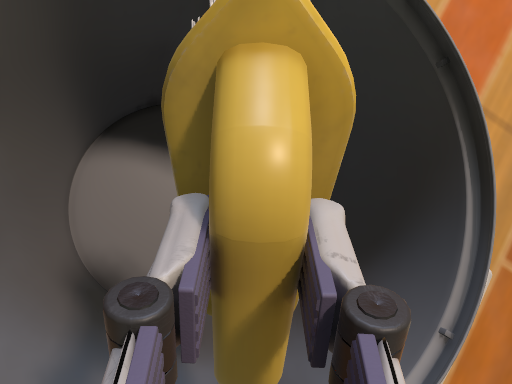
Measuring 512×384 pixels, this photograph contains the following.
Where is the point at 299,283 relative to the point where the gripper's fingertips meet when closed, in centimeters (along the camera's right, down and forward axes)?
(1.3, 0.8, 0.1)

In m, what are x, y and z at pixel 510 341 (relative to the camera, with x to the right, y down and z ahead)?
(0.284, 0.167, 0.522)

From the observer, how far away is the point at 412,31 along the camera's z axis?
0.238 m

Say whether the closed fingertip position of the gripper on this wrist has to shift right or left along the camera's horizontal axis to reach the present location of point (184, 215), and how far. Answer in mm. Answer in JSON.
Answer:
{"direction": "left", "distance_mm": 20}

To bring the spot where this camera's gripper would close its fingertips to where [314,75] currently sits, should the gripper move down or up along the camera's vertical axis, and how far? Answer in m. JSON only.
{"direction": "up", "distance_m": 0.053}

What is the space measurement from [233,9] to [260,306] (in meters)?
0.083

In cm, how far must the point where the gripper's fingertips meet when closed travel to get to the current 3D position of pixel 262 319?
2.1

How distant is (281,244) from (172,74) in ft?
0.200

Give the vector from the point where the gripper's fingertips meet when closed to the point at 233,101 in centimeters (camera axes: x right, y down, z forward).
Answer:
(-0.6, -4.2, -1.5)

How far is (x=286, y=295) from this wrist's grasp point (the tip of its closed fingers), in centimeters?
1.4

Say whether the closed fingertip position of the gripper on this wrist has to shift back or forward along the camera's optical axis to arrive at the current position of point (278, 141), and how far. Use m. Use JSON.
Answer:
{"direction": "back", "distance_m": 0.021}

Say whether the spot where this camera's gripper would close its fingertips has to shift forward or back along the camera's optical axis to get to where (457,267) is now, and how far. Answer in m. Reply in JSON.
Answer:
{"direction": "forward", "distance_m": 0.100}

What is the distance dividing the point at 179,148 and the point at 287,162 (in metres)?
0.055

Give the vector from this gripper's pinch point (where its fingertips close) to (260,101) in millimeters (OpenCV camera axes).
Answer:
(1, -42, -17)

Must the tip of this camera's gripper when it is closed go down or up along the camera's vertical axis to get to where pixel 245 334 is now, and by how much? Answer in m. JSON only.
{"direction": "down", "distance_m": 0.026}

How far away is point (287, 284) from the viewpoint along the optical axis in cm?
13.2

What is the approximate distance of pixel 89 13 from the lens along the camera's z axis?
10.67 inches

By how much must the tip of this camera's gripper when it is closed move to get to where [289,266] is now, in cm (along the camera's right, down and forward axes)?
(0.9, 0.1, -0.9)

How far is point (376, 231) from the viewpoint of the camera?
0.310 meters

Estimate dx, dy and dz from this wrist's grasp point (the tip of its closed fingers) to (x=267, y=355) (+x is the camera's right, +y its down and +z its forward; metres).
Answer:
(0.004, 0.036, 0.022)
